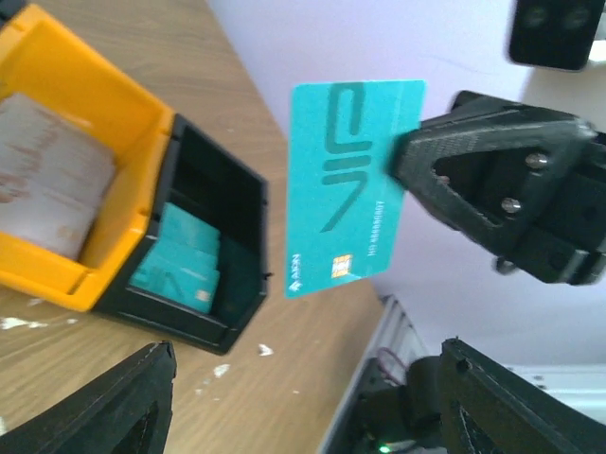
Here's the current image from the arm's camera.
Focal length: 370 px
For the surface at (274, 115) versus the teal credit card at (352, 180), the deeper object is the surface at (274, 115).
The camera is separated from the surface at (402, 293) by 73.2 centimeters.
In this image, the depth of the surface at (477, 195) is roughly 17.6 centimeters.
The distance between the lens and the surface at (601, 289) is 58.6 centimeters.
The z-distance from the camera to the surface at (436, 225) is 66.9 centimeters.
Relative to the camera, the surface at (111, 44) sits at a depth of 42.2 centimeters.
